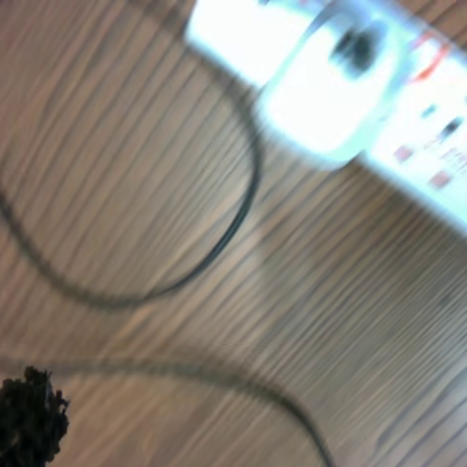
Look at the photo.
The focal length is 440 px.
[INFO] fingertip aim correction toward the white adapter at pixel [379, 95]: 0.04 meters to the right / 0.05 meters up
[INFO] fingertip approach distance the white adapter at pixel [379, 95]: 0.11 meters
